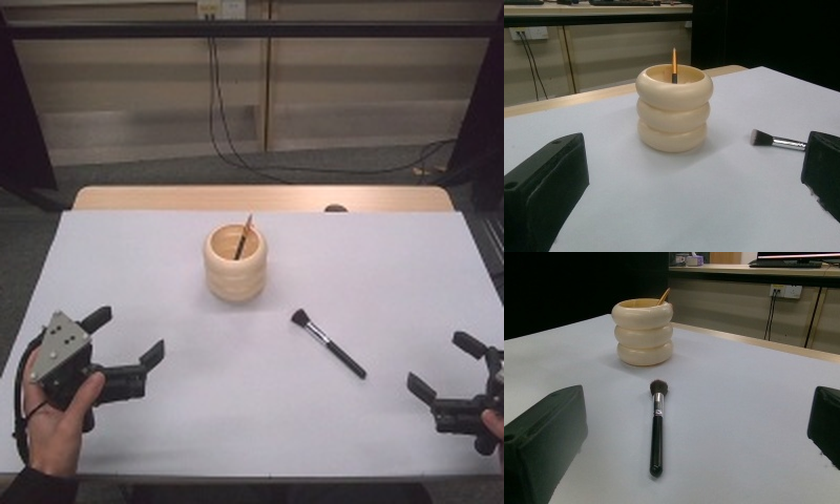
Measured from the camera, the closer of the holder at [644, 332] and the brush at [656, 425] is the brush.
Measured from the camera, the closer of the spot at pixel [770, 292] and the spot at pixel [708, 445] is the spot at pixel [708, 445].
Measured from the camera, the closer of the spot at pixel [814, 332] and the spot at pixel [509, 448] is the spot at pixel [509, 448].
Measured from the camera, the closer of the spot at pixel [646, 478] and the spot at pixel [769, 332] is the spot at pixel [646, 478].
Measured in 3D, the distance from the brush at [656, 425] to the holder at [644, 332] is 17.4 centimetres.
